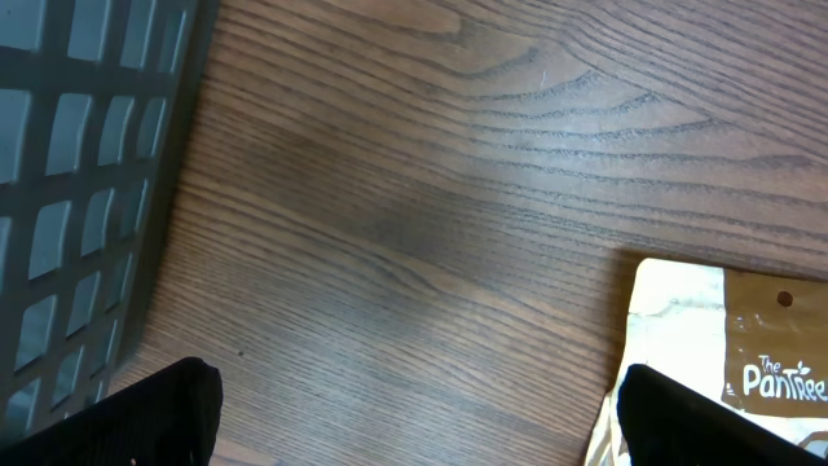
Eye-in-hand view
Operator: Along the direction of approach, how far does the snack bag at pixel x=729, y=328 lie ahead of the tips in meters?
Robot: Approx. 0.087 m.
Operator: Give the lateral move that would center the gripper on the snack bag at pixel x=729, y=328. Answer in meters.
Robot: Right by 0.149 m.
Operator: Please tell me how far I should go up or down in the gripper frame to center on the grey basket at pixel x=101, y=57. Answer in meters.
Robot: Up by 0.065 m.
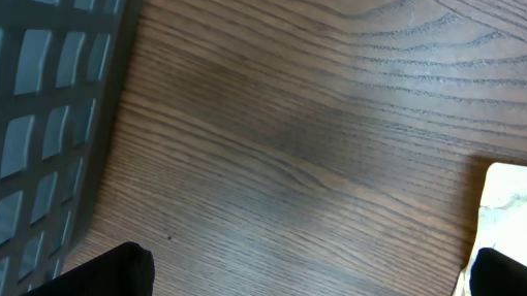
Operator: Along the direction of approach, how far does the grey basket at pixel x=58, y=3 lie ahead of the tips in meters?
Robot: Approx. 0.071 m.
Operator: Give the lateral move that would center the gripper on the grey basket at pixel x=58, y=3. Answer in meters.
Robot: Left by 0.098 m.
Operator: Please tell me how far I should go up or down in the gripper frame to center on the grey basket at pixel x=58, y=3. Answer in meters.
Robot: Up by 0.065 m.
